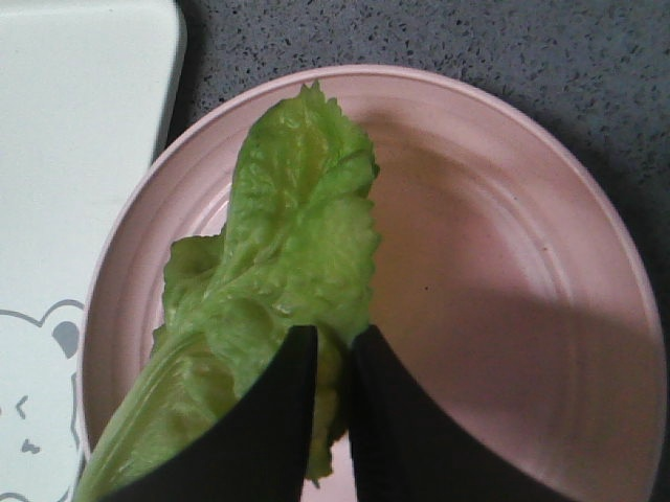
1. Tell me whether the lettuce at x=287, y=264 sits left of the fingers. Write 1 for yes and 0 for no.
1
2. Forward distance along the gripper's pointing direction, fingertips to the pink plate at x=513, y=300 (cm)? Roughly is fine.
5 cm
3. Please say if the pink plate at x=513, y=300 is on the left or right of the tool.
Right
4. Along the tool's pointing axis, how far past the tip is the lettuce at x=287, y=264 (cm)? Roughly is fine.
2 cm
